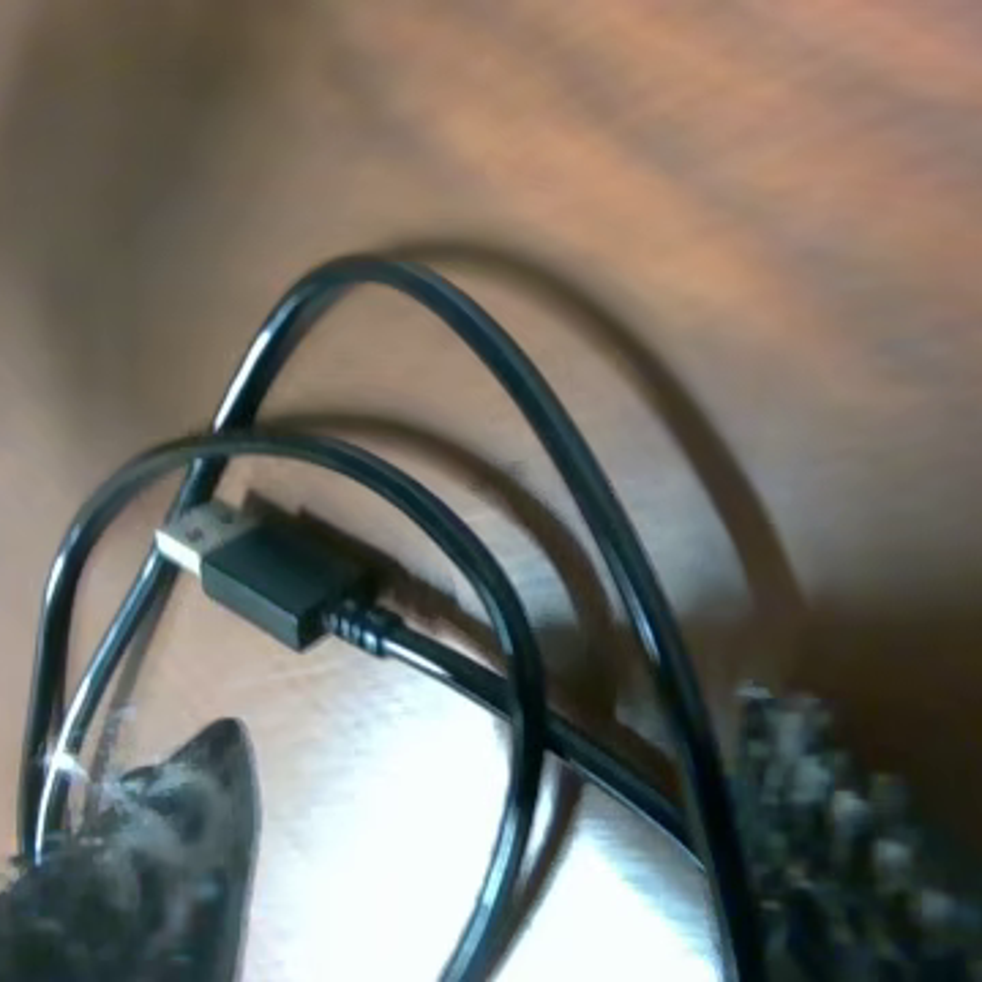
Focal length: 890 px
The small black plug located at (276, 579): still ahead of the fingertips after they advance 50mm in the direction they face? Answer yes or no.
No
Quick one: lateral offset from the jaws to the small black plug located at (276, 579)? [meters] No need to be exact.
0.03 to the left
